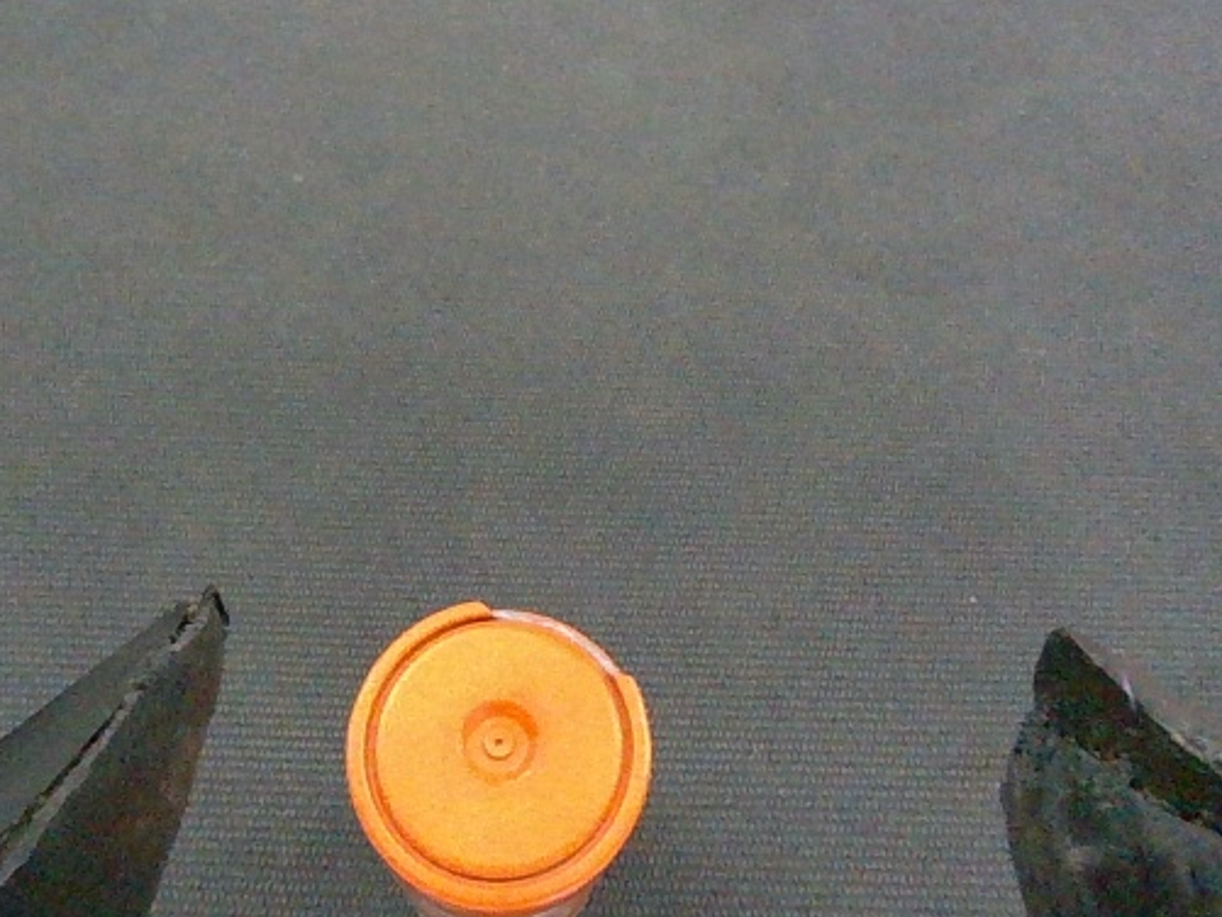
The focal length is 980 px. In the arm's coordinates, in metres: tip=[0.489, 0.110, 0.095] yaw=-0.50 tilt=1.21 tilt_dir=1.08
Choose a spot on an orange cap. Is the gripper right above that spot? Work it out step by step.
Orange cap: pixel (501, 776)
Going straight down, the gripper lands at: (570, 794)
Error right in the picture ~ -0.010 m
Error up in the picture ~ 0.002 m
Picture right, in the arm's axes = (cos(yaw), sin(yaw)) = (cos(-0.50), sin(-0.50)) = (0.878, -0.479)
Picture up, in the arm's axes = (-sin(yaw), cos(yaw)) = (0.479, 0.878)
Move = error right * picture right + error up * picture up = -0.010 * (0.878, -0.479) + 0.002 * (0.479, 0.878) = (-0.008, 0.007) m
New position = tip + move = (0.489, 0.110) + (-0.008, 0.007) = (0.481, 0.117) m
Distance to move = sqrt((-0.008)**2 + 0.007**2) = 0.011 m
Lined up (within 0.02 m)? 0.011 < 0.02, so yes
